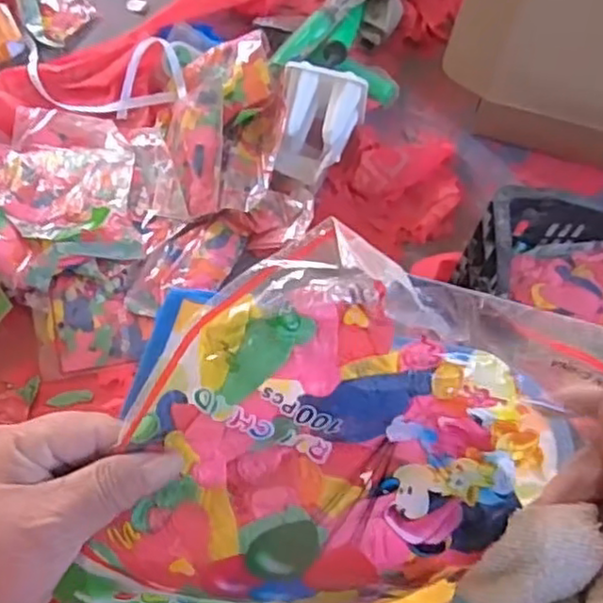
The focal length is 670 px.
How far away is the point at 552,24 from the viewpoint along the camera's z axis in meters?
0.954

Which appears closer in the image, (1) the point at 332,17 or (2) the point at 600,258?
(2) the point at 600,258

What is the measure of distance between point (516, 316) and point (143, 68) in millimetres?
941

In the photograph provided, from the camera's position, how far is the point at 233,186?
0.929 m

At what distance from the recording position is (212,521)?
26.9 centimetres

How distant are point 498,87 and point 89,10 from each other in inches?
26.97

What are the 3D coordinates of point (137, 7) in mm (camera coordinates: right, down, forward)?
(-286, -500, 1171)

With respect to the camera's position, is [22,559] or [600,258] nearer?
[22,559]

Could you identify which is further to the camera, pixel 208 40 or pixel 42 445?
pixel 208 40

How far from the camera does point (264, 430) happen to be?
26.0 centimetres

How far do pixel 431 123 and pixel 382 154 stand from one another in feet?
0.459

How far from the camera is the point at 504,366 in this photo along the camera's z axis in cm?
26.3

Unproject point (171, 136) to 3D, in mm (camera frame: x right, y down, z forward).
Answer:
(-195, -241, 1000)

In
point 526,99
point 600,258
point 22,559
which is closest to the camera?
point 22,559

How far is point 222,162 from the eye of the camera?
942mm

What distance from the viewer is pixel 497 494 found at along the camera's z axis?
0.269 m

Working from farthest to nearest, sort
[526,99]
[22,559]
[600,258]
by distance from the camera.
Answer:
[526,99] → [600,258] → [22,559]

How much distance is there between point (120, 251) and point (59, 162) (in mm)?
190

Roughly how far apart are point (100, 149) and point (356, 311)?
2.854 ft

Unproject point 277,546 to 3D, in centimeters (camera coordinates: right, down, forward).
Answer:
(-1.1, 10.1, 27.0)

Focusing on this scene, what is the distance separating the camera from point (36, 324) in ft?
2.873

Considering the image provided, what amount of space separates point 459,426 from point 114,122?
91.2 centimetres

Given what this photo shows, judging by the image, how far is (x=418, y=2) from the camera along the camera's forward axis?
3.849ft
